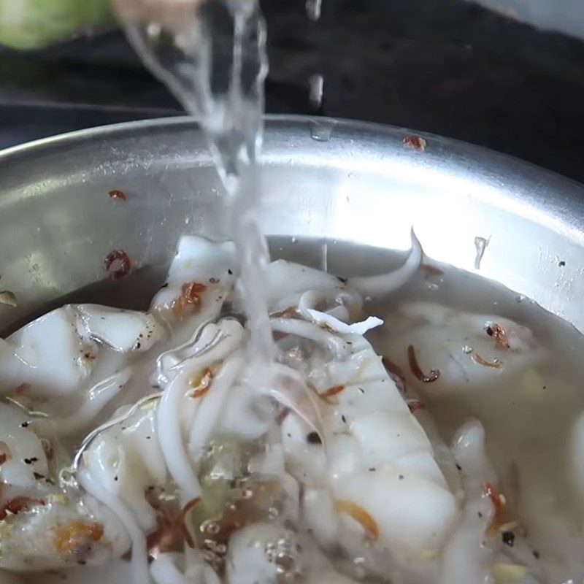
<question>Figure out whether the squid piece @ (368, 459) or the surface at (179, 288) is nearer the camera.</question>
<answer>the squid piece @ (368, 459)</answer>
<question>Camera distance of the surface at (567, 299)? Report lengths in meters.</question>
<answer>~0.362m</answer>
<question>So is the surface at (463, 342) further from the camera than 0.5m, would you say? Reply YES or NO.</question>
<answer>NO</answer>
